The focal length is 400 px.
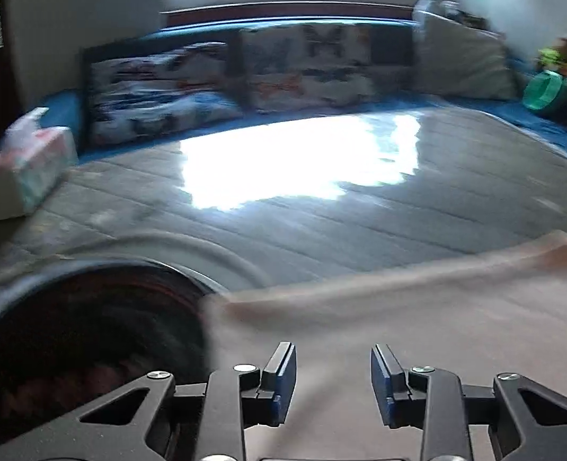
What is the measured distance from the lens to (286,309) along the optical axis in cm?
23.6

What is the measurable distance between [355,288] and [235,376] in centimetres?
16.1

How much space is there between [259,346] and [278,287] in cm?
5.9

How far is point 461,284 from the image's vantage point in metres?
0.246

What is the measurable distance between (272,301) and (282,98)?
1557 mm

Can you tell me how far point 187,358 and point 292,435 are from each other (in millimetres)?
83

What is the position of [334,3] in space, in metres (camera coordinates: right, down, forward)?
(0.269, -1.389, 2.110)

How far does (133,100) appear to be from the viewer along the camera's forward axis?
4.836 feet

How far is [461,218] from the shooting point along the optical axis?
1.065 feet

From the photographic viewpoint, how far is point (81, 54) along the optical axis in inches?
60.27

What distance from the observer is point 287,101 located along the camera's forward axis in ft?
5.468

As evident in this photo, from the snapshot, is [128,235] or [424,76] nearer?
[128,235]

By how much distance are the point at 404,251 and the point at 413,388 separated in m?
0.198

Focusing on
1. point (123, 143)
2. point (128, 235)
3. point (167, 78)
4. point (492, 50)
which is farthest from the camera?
point (492, 50)

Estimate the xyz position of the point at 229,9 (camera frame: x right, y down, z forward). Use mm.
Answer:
(-332, -1227, 1942)

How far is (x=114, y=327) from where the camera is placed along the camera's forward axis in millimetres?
240

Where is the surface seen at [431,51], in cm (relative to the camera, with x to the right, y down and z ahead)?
(74.9, -96.2, 182.9)

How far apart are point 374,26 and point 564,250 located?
185.9 cm

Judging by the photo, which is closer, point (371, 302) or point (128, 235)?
point (371, 302)

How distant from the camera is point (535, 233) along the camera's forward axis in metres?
0.302

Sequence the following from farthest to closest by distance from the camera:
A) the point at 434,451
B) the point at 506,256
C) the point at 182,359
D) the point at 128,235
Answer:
the point at 128,235, the point at 506,256, the point at 182,359, the point at 434,451

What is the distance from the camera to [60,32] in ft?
4.879

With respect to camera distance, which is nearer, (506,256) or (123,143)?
(506,256)
